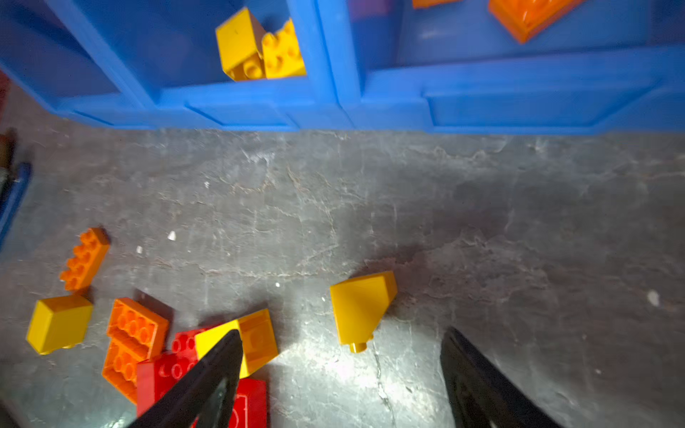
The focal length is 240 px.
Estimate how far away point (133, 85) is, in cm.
16.8
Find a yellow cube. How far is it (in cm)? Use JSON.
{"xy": [253, 326], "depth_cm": 16.1}
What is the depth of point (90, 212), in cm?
28.7
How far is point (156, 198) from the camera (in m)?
0.246
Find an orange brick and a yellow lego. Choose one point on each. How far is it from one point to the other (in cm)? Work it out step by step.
Orange brick: pixel (84, 265), depth ≈ 26.0 cm
Yellow lego: pixel (362, 296), depth ≈ 12.6 cm
Offset in the image plane ≈ 28.9 cm
Depth offset = 26.0 - 12.6 = 13.4 cm
Total distance = √(offset in the image plane² + depth offset²) = √(28.9² + 13.4²) = 31.9 cm
